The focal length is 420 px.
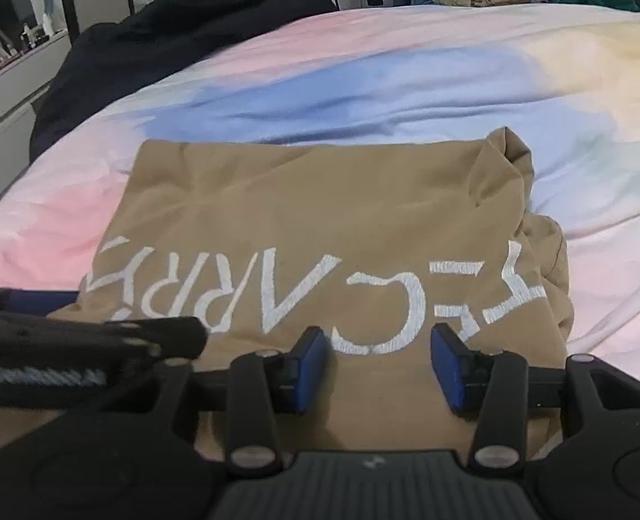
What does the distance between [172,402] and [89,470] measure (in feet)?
0.077

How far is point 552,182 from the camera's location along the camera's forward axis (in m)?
0.234

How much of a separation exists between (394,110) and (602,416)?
0.969 feet

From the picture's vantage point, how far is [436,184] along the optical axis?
0.195m

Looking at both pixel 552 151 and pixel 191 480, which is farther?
pixel 552 151

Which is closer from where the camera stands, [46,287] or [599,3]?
[46,287]

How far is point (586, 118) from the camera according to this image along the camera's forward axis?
0.882 feet

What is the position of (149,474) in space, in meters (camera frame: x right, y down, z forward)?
(-0.027, 0.032, 0.053)

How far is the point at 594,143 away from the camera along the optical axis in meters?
0.248

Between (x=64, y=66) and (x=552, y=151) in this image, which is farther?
(x=64, y=66)

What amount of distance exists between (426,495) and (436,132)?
0.278m

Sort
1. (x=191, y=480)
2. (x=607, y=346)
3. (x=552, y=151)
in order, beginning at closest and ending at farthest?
1. (x=191, y=480)
2. (x=607, y=346)
3. (x=552, y=151)

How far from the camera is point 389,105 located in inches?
12.48

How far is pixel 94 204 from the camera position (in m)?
0.346

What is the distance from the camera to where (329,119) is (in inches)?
12.80

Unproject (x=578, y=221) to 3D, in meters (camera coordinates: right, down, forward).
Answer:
(0.148, -0.021, 0.206)

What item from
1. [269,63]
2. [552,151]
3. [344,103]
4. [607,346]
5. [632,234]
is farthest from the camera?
[269,63]

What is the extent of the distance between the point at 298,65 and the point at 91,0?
4.391 ft

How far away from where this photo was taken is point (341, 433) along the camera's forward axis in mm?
117

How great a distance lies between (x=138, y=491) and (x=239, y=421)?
2.4 centimetres

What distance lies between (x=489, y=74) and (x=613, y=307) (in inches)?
9.25

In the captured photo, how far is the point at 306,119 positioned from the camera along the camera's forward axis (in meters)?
0.334

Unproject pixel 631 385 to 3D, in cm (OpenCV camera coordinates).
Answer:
(6.3, 2.7, 6.5)
